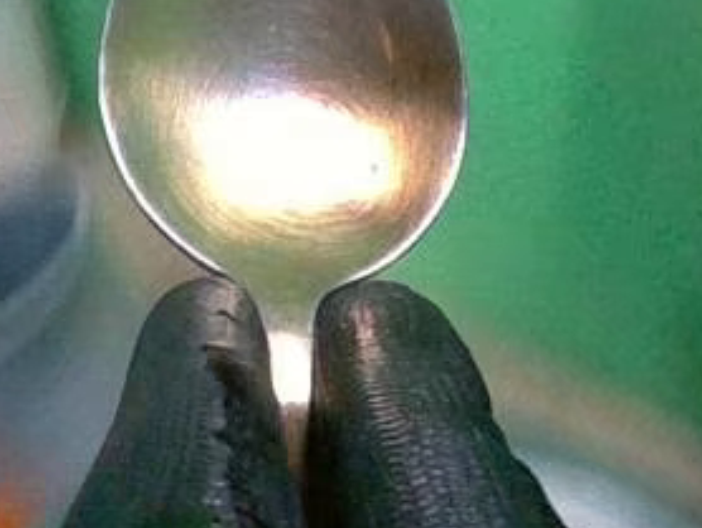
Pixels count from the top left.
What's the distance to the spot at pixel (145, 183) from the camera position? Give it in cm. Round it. 11 centimetres
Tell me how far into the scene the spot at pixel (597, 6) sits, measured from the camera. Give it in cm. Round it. 24 centimetres
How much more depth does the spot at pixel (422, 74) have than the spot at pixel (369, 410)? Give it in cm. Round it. 4 centimetres
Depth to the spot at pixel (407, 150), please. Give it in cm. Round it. 12 centimetres
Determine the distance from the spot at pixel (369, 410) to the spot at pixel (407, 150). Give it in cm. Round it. 5 centimetres
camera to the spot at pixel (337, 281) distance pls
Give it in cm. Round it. 11 centimetres
